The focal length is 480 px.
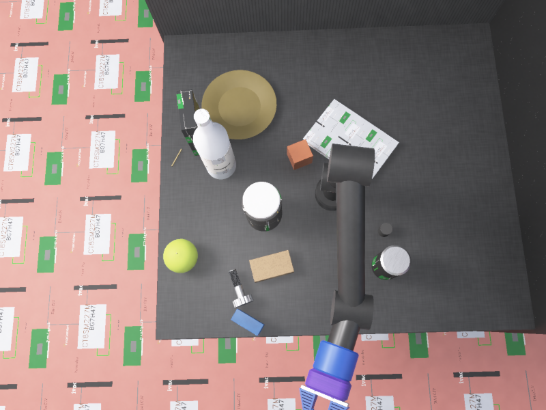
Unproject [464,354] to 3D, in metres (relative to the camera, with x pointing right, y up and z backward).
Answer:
(0.749, -0.586, -1.895)

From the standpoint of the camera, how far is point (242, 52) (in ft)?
4.29

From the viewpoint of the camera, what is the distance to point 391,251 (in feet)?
3.44

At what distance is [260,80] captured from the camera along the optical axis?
126.9 cm

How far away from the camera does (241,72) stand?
1.27 meters

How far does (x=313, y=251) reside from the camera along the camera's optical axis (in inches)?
46.29

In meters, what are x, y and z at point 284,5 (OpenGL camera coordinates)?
(0.030, 0.499, -1.215)

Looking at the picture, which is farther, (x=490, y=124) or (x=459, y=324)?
(x=490, y=124)

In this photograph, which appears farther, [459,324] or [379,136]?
[379,136]

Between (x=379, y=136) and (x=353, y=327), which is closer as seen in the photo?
(x=353, y=327)

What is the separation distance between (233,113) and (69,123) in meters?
1.22

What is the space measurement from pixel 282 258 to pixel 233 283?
5.10 inches

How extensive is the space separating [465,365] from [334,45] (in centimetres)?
133.8

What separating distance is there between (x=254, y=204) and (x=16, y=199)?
1485 millimetres

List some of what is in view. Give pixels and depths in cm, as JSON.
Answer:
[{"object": "box", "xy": [187, 115], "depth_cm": 108.0}, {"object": "cylinder", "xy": [385, 229], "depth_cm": 115.0}, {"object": "book", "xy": [349, 133], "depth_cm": 122.7}]

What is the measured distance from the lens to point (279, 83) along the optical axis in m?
1.28

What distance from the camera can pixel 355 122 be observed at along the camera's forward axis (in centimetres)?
123.4

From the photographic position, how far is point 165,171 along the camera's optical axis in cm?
123.2
